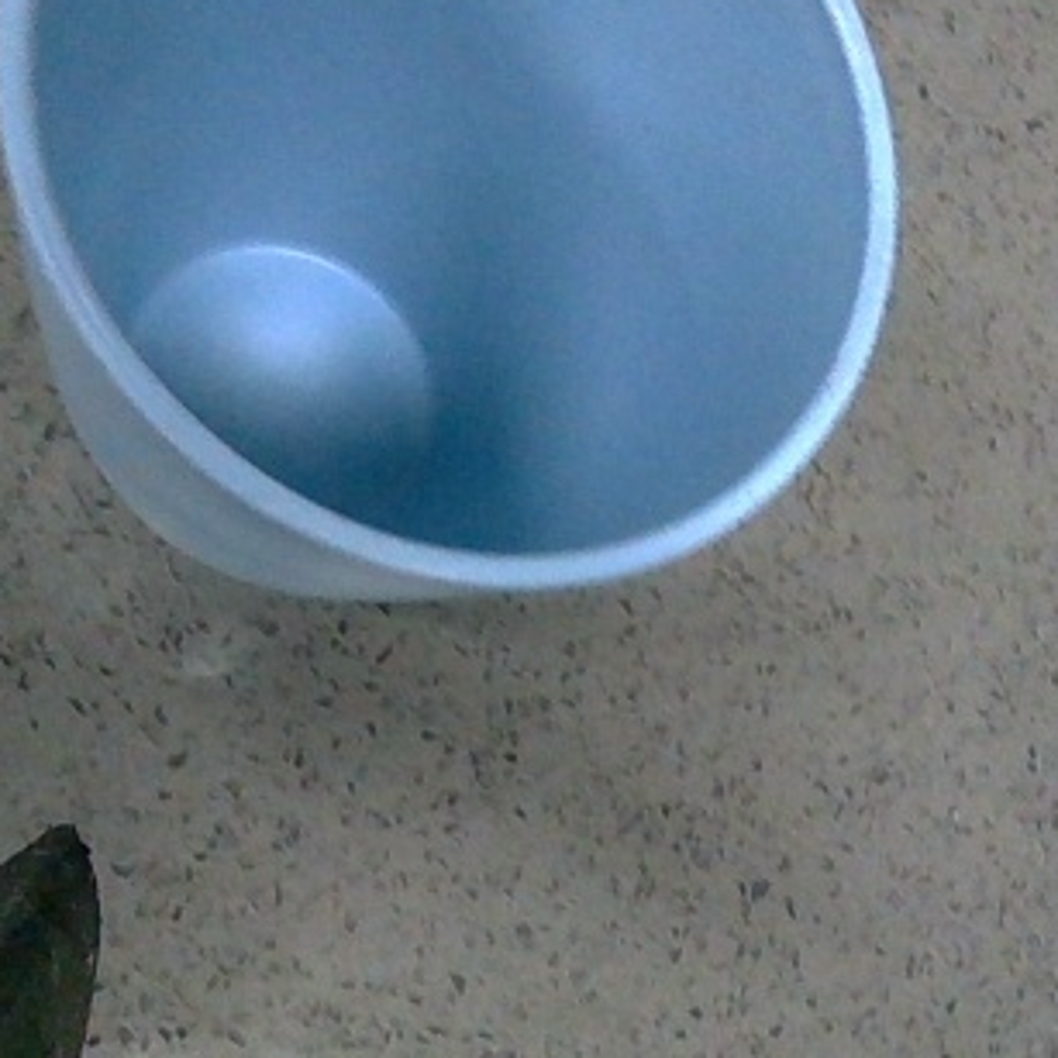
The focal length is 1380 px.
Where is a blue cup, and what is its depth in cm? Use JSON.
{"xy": [446, 132], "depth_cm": 17.6}
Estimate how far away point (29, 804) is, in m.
0.19
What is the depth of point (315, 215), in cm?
20.1
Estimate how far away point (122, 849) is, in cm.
19.8
